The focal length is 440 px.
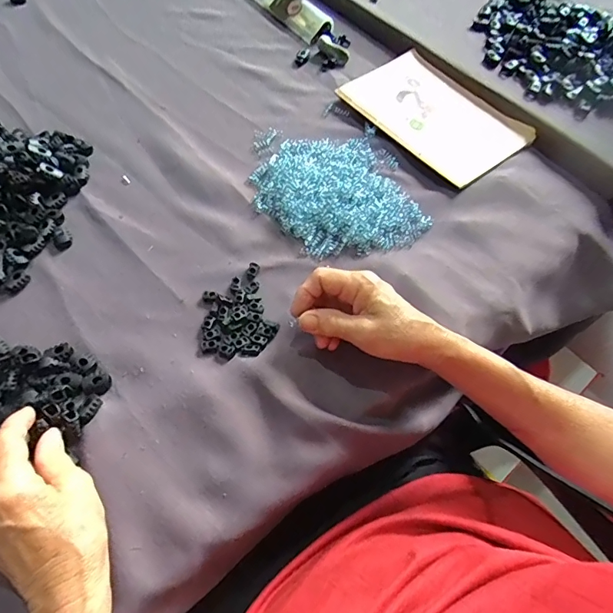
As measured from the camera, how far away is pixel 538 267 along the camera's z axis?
0.47 m

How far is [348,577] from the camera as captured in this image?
1.024ft

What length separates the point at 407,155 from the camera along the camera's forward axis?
518 mm

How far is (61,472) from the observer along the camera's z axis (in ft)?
0.97

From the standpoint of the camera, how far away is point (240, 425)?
0.35 m

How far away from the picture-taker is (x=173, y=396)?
363 mm

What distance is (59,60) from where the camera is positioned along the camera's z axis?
0.59m

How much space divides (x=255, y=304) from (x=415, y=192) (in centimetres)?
23.1

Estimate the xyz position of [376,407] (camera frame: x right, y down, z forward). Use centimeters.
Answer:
(6.0, 8.6, 38.1)

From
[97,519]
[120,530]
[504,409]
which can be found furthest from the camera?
[504,409]

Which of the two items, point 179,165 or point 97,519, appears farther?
point 179,165

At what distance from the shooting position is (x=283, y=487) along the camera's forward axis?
342 millimetres

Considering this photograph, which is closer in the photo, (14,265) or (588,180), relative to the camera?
(14,265)

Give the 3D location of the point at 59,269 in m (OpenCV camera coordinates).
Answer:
(-0.236, -0.036, 0.426)

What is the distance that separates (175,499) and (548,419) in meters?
0.29

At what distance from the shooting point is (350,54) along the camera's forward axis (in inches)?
24.89

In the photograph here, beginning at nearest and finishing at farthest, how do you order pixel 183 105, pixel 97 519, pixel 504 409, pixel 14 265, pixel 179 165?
pixel 97 519 → pixel 504 409 → pixel 14 265 → pixel 179 165 → pixel 183 105

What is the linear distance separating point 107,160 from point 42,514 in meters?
0.38

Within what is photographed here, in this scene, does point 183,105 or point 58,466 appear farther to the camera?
point 183,105

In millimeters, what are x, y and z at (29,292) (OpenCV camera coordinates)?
(-257, -13, 412)

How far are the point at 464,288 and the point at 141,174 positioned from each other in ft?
1.20

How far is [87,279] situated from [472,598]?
0.40m

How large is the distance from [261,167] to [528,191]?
298mm
